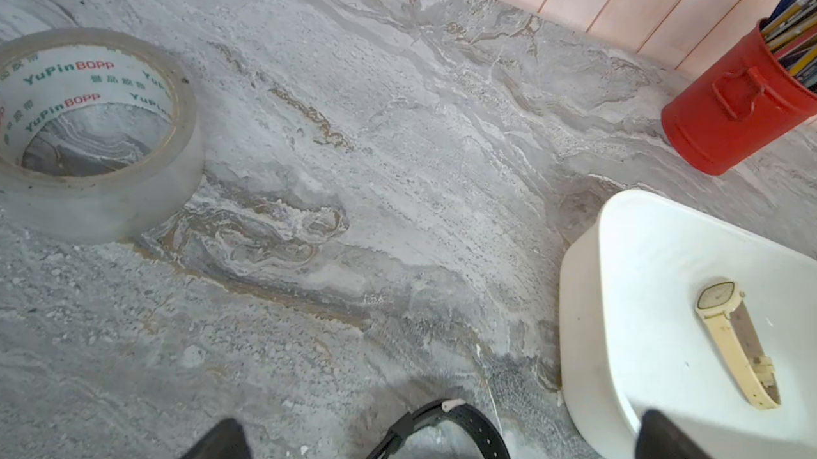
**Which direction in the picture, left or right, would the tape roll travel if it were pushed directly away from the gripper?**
left

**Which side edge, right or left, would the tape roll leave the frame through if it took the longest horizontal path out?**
right

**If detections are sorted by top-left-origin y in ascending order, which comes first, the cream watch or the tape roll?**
the tape roll

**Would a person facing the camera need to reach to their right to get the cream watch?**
no

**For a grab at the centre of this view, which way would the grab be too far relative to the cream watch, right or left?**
left

